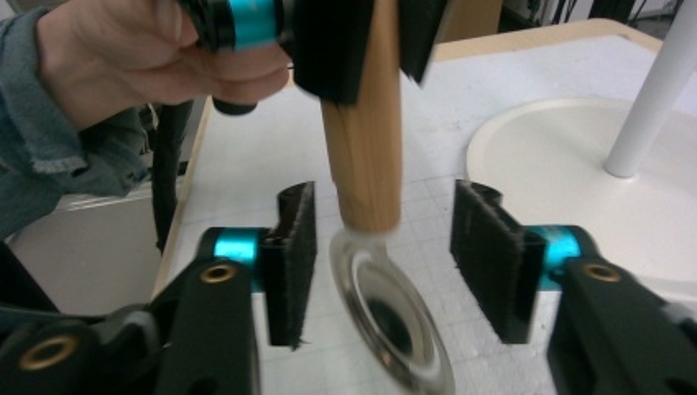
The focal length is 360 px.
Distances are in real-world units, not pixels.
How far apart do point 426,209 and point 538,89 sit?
0.21 metres

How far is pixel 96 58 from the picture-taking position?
16.7cm

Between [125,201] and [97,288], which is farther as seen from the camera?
[125,201]

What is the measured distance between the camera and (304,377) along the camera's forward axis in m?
0.18

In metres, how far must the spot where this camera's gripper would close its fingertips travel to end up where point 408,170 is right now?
0.19

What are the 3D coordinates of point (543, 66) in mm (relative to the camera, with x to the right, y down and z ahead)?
(219, -147, 397)

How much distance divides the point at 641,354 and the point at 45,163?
244mm

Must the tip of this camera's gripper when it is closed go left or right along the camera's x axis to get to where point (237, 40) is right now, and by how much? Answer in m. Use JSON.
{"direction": "left", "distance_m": 0.041}

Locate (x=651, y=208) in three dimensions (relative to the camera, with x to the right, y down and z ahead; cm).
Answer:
(19.0, 0.7, 22.2)

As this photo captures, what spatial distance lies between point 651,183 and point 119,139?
0.34 m

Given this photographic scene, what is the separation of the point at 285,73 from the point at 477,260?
124mm

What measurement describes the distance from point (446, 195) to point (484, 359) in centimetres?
12.1

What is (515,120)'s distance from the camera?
0.31m

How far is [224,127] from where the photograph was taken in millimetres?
379

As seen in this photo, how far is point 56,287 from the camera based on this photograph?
3.527 feet

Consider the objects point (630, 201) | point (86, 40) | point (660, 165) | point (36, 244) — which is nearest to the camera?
point (86, 40)

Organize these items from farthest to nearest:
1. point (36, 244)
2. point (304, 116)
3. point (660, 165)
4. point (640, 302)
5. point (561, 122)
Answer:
1. point (36, 244)
2. point (304, 116)
3. point (561, 122)
4. point (660, 165)
5. point (640, 302)

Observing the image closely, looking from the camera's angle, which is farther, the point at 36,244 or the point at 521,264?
the point at 36,244

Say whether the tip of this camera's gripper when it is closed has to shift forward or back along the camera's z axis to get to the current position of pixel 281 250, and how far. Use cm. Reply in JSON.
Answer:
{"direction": "back", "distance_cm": 3.8}

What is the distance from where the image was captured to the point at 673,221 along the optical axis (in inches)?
8.37

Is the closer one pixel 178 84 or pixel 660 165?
pixel 178 84

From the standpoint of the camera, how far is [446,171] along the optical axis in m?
0.29

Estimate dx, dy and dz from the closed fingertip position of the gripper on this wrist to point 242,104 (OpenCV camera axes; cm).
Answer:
(-6.0, -5.3, 6.0)

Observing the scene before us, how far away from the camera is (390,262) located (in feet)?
0.74

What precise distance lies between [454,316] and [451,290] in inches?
0.66

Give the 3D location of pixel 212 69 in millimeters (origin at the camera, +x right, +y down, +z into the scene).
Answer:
(-59, -55, 154)

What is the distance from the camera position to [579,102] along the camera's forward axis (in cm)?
31.7
